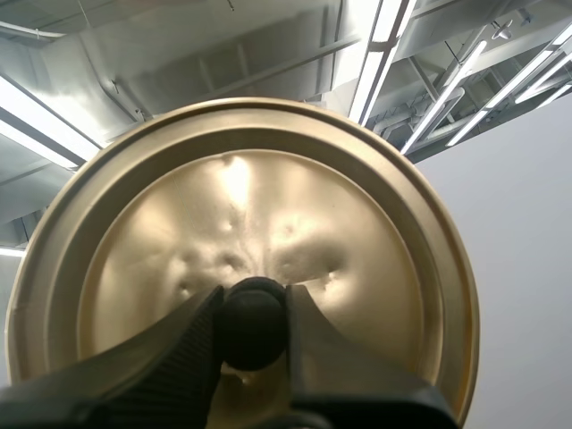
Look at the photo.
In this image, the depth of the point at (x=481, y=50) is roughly 295.4 centimetres.
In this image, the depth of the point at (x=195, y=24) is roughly 194.7 centimetres.
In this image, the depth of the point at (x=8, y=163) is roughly 240.6 centimetres.
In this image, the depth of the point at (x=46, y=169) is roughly 256.5 centimetres.
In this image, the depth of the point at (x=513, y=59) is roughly 358.4 centimetres.
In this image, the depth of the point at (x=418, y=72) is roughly 339.8 centimetres.
